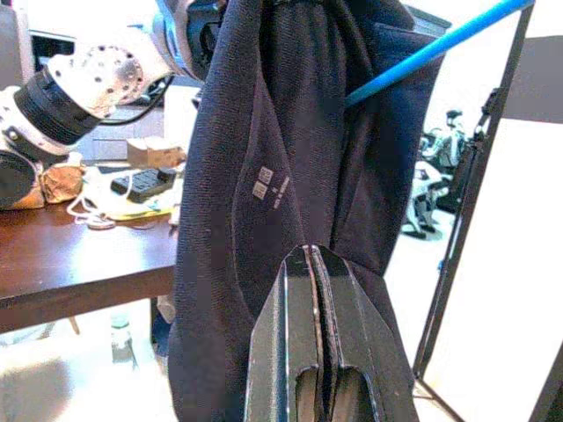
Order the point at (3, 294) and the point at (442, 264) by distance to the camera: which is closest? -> The point at (3, 294) is nearer the lens.
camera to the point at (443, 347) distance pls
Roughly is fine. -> Its depth is about 117 centimeters.
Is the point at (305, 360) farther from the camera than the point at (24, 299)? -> no
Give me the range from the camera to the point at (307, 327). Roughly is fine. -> I'd estimate 7 centimeters.
